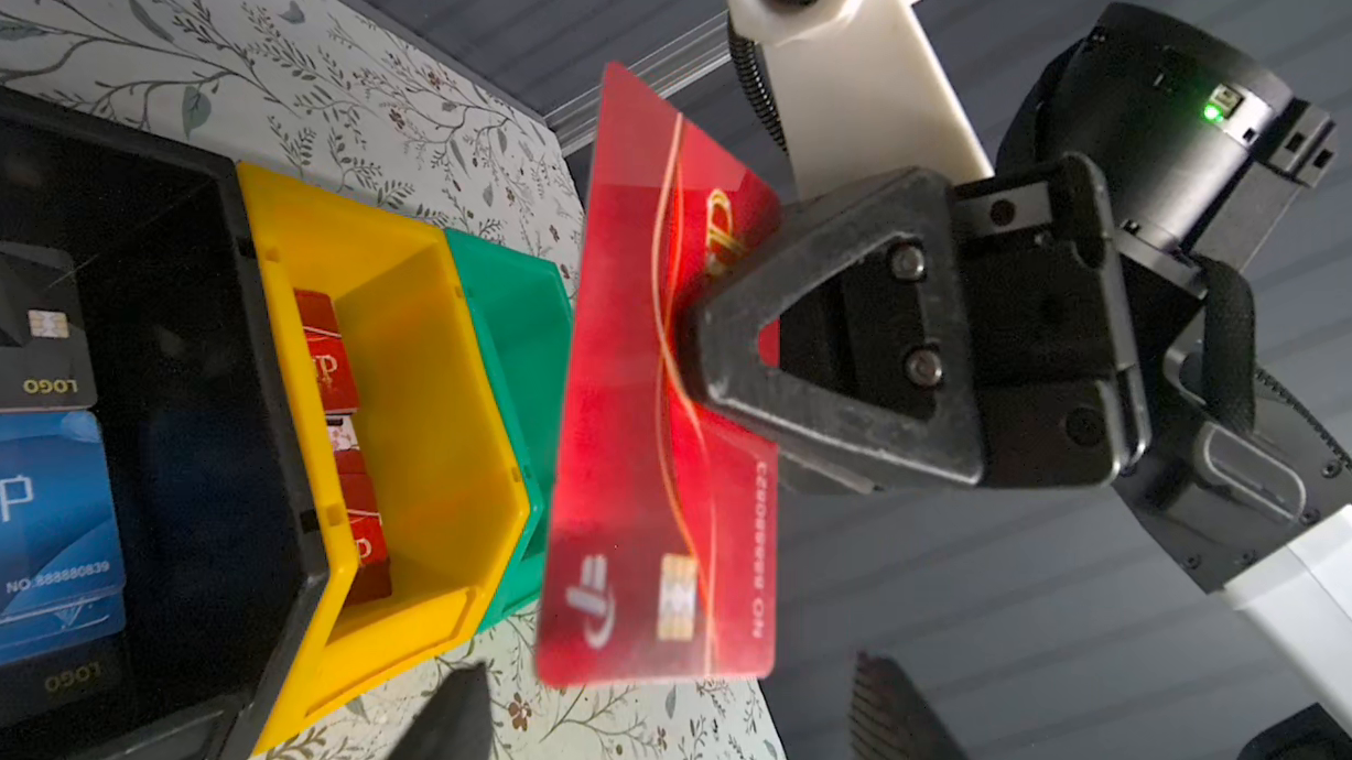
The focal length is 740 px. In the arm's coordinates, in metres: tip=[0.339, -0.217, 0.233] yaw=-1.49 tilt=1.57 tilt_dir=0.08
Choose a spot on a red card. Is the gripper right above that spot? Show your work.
Red card: pixel (663, 530)
Going straight down, the gripper lands at: (667, 698)
Offset right in the picture ≈ -0.011 m
Offset up in the picture ≈ 0.014 m
Picture right, in the arm's axes = (cos(yaw), sin(yaw)) = (cos(-1.49), sin(-1.49)) = (0.081, -0.997)
Picture up, in the arm's axes = (-sin(yaw), cos(yaw)) = (0.997, 0.081)
Move = offset right × picture right + offset up × picture up = -0.011 × (0.081, -0.997) + 0.014 × (0.997, 0.081) = (0.013, 0.012) m
New position = tip + move = (0.339, -0.217) + (0.013, 0.012) = (0.352, -0.205) m
Length of the move = √(0.013² + 0.012²) = 0.018 m
Lined up (within 0.02 m)? 0.018 < 0.02, so yes
